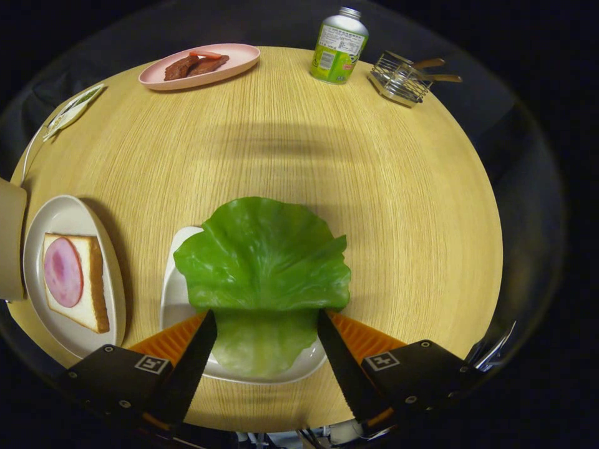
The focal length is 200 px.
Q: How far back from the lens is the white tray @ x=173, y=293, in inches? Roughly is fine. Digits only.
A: 5
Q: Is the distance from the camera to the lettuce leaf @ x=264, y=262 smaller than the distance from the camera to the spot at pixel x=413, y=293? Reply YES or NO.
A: YES
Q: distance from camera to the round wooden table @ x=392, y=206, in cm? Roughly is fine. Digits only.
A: 20
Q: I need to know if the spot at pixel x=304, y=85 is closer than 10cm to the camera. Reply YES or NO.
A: NO
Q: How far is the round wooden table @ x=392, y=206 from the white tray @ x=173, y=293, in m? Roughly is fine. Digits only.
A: 0.23
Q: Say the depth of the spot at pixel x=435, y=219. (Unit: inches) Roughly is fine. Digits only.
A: 8
